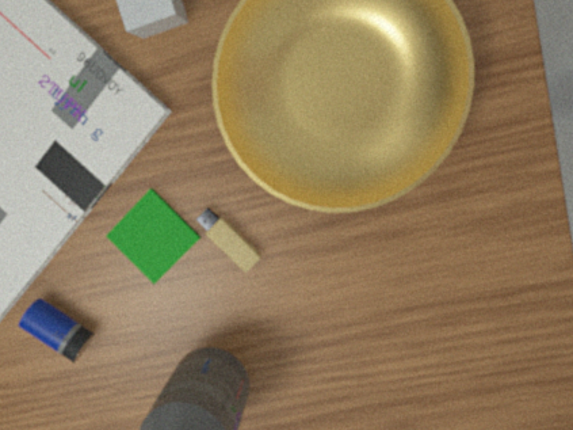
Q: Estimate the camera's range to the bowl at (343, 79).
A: 374 millimeters
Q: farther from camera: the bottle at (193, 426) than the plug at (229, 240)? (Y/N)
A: N
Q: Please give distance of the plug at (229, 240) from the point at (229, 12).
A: 154 millimeters
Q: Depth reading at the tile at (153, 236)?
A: 402 millimeters
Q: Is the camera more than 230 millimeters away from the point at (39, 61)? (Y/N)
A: Y
